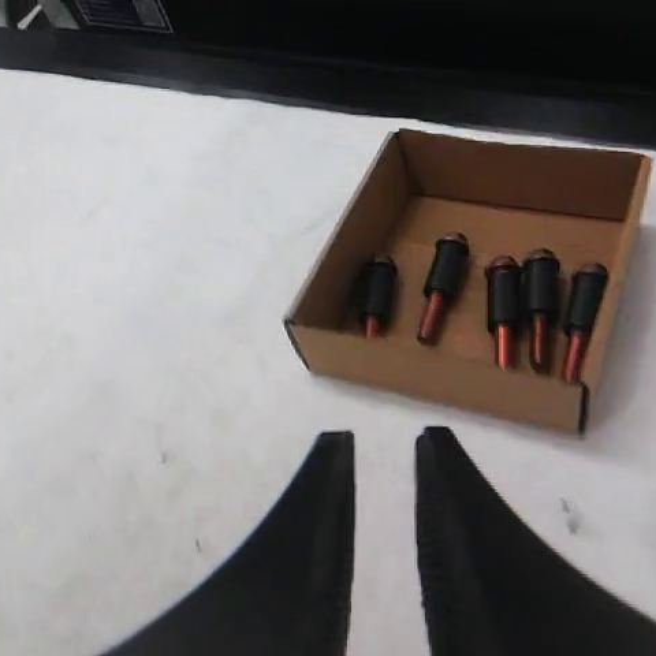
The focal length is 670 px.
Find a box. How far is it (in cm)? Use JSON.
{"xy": [431, 371], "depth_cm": 32.0}
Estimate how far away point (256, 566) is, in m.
0.082
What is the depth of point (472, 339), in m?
0.364
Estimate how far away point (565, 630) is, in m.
0.068
